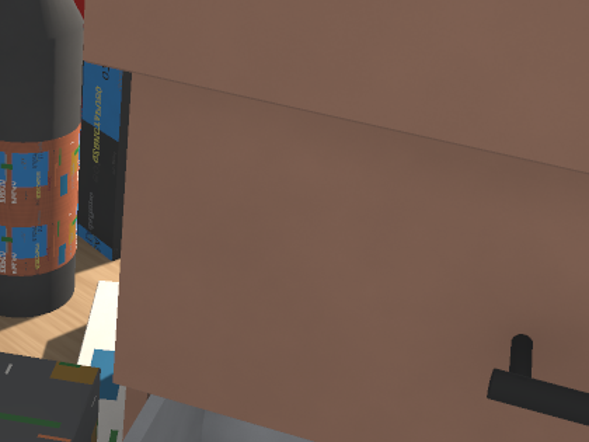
In the comparison between point 320,27 and the bottle at pixel 20,124, the closer to the camera is point 320,27.
Measured in 3D, the distance from point 7,45 to the bottle at pixel 20,124 is 0.059 m.
The distance from the camera to point 485,424 comes out to 0.384 m.
Between point 178,249 and point 7,45, the one closer to the camera is point 178,249.
From the lens, point 300,24 is about 0.280 m away.
Ranking point 11,232 and point 572,383 by depth, the farther comes out as point 11,232.
